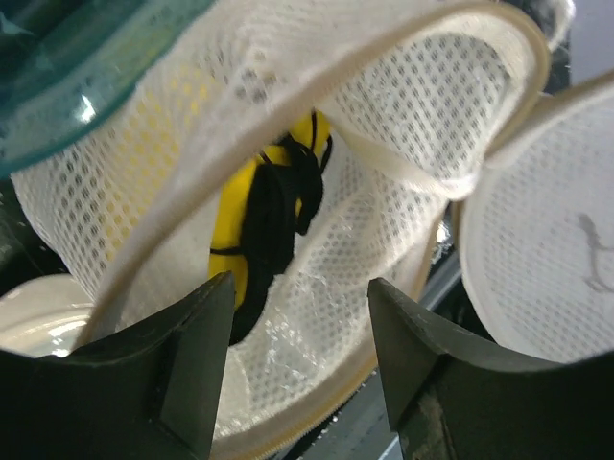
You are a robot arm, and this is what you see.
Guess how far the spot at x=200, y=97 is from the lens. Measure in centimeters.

10.2

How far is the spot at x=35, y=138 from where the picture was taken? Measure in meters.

0.096

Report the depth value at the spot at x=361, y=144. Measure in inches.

6.3

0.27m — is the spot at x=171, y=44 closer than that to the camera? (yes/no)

yes

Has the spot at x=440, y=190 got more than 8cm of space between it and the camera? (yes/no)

yes

